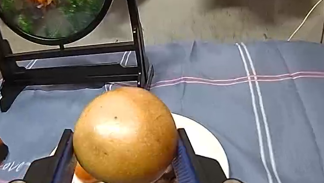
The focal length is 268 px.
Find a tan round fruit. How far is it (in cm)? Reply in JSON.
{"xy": [126, 137], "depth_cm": 10.4}
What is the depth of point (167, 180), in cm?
31.5
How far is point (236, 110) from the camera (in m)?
0.425
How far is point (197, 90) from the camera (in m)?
0.503
